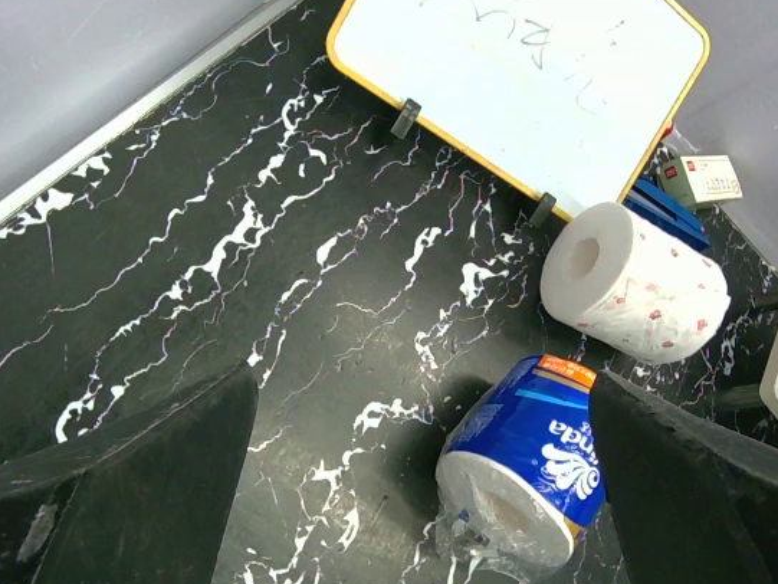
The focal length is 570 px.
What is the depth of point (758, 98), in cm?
62.2
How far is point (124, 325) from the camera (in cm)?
33.6
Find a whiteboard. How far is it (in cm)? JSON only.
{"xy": [552, 66], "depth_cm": 47.4}
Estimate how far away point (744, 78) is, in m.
0.614
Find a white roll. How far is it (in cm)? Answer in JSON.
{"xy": [623, 281], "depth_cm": 42.7}
